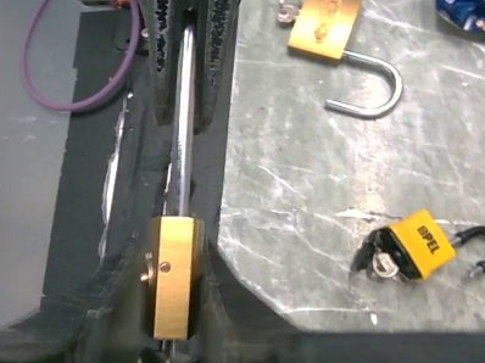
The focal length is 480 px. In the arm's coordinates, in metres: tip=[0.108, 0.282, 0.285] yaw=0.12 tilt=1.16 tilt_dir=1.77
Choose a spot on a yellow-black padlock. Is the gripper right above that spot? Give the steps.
Yellow-black padlock: pixel (421, 247)
Going straight down, the gripper lands at: (241, 299)
Offset right in the picture ≈ 0.140 m
Offset up in the picture ≈ 0.035 m
Picture right, in the arm's axes = (cos(yaw), sin(yaw)) = (cos(0.12), sin(0.12)) = (0.993, 0.120)
Picture up, in the arm's axes = (-sin(yaw), cos(yaw)) = (-0.120, 0.993)
Move = offset right × picture right + offset up × picture up = 0.140 × (0.993, 0.120) + 0.035 × (-0.120, 0.993) = (0.135, 0.052) m
Goal = tip + move = (0.108, 0.282) + (0.135, 0.052) = (0.243, 0.334) m
Distance to move = √(0.135² + 0.052²) = 0.145 m
Lined up (within 0.02 m)? 0.145 ≥ 0.02, so no
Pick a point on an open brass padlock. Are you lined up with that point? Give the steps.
Open brass padlock: pixel (329, 23)
Going straight down, the gripper lands at: (241, 299)
Offset right in the picture ≈ 0.090 m
Offset up in the picture ≈ 0.246 m
Picture right, in the arm's axes = (cos(yaw), sin(yaw)) = (cos(0.12), sin(0.12)) = (0.993, 0.120)
Picture up, in the arm's axes = (-sin(yaw), cos(yaw)) = (-0.120, 0.993)
Move = offset right × picture right + offset up × picture up = 0.090 × (0.993, 0.120) + 0.246 × (-0.120, 0.993) = (0.060, 0.255) m
Goal = tip + move = (0.108, 0.282) + (0.060, 0.255) = (0.168, 0.537) m
Distance to move = √(0.060² + 0.255²) = 0.262 m
Lined up (within 0.02 m)? 0.262 ≥ 0.02, so no
